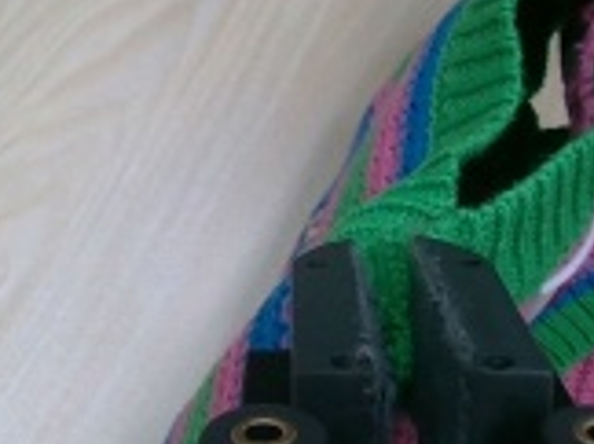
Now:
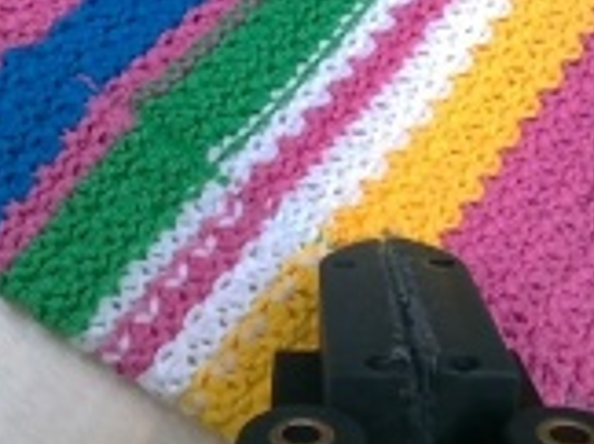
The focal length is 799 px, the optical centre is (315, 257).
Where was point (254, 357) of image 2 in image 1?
out of view
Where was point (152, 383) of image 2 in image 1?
out of view
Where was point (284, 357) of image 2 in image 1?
on the gripper
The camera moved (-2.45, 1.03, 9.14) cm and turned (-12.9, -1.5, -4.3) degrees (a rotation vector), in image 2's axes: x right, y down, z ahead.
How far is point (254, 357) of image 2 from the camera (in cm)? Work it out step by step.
In image 1: out of view, so can't triangulate
Depth ≈ 9.6 cm
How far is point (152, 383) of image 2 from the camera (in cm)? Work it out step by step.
In image 1: out of view, so can't triangulate
Depth ≈ 11.2 cm
